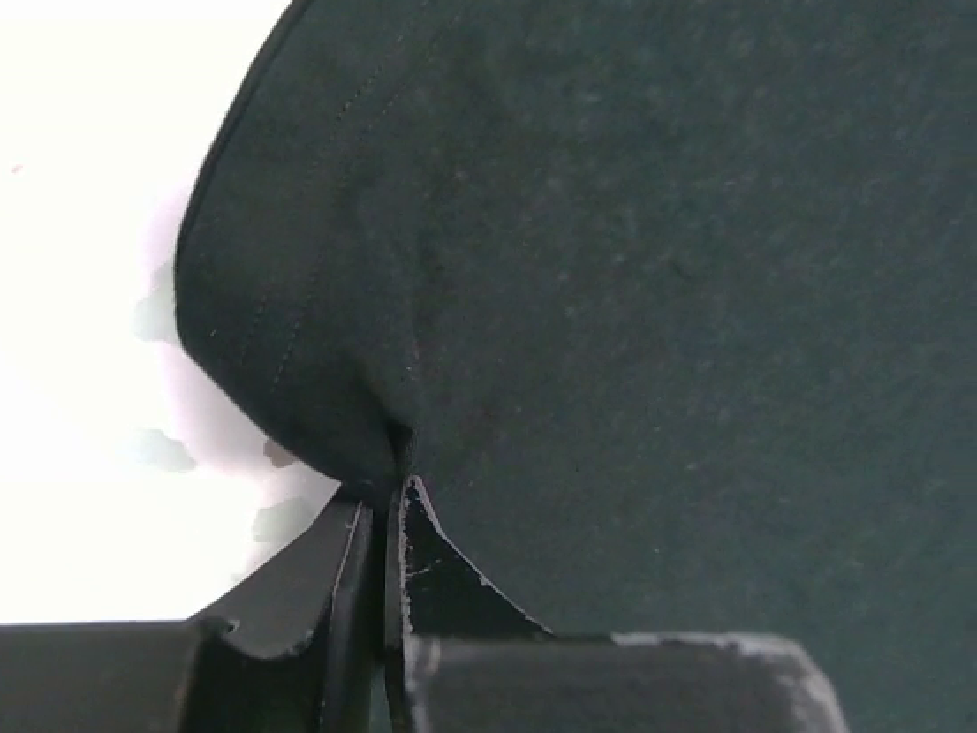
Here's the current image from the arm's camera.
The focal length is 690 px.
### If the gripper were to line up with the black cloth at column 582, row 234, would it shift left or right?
right

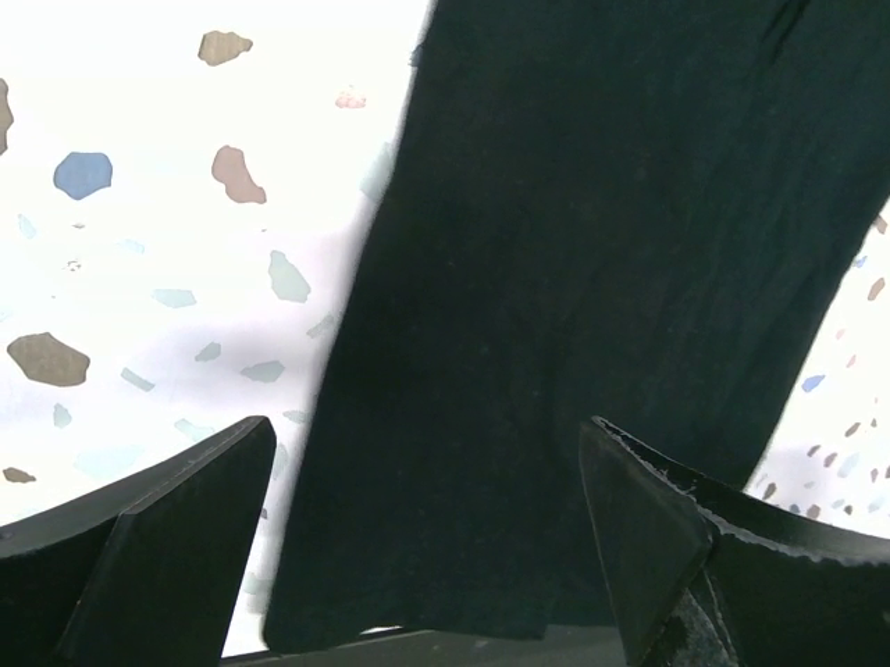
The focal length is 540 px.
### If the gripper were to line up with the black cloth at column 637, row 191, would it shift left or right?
right

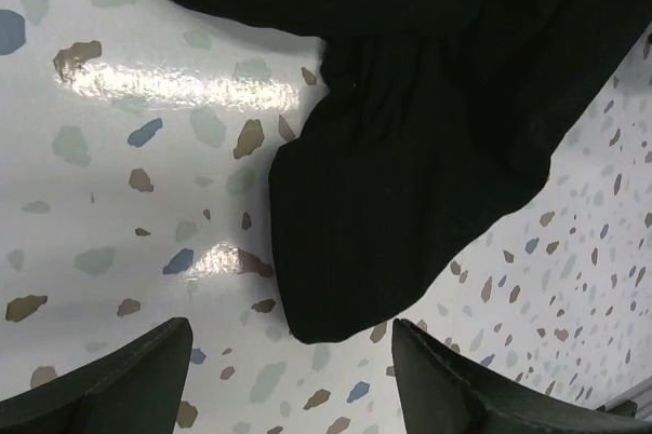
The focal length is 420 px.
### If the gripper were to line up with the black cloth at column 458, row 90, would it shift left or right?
right

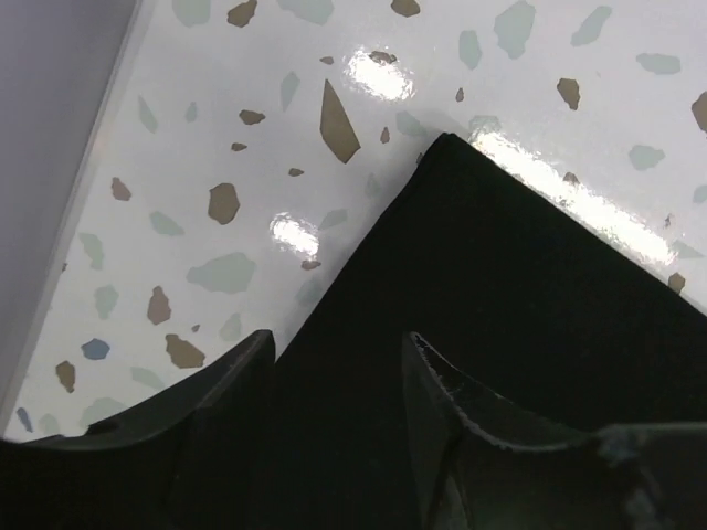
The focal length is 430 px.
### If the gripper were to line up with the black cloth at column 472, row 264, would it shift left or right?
right

